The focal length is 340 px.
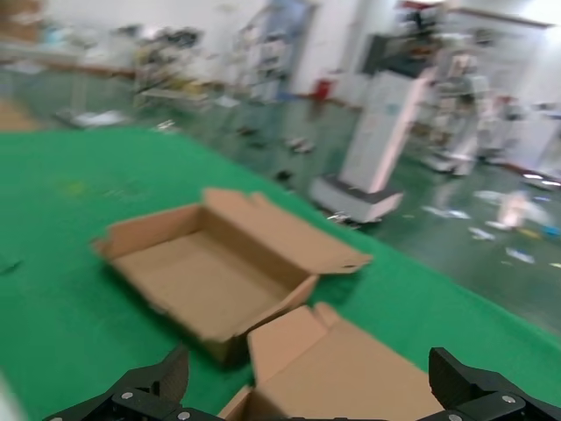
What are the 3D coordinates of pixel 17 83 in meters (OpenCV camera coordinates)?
(-3.025, -1.473, 3.884)

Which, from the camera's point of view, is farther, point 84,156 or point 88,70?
point 88,70

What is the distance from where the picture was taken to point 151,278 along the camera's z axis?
19.04 inches

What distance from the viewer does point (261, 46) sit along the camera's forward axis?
5660mm

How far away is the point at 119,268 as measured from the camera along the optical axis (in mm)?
436

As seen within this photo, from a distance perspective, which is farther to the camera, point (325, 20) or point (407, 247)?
point (325, 20)

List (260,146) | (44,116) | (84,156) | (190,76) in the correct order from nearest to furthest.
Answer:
(84,156)
(44,116)
(260,146)
(190,76)

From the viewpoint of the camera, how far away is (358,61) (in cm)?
620.8

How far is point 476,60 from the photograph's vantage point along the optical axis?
5434mm

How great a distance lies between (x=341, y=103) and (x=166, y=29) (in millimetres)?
3201

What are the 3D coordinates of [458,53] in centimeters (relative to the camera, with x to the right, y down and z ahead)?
(129.0, -116.6, 248.5)

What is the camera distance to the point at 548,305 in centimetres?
239.7

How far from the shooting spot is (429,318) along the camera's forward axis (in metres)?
0.576

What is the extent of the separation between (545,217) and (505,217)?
0.987 metres

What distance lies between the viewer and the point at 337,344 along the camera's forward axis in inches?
17.72

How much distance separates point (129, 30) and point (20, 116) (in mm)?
3091

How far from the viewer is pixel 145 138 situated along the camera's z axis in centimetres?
98.3

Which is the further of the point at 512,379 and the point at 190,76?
the point at 190,76

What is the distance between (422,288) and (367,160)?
203.4 cm

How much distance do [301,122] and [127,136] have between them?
16.233ft

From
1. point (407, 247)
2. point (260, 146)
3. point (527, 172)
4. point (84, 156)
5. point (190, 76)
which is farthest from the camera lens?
point (527, 172)

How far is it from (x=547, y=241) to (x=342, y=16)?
15.330 feet

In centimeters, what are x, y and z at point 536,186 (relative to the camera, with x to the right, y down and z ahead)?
(402.8, -41.4, 537.5)
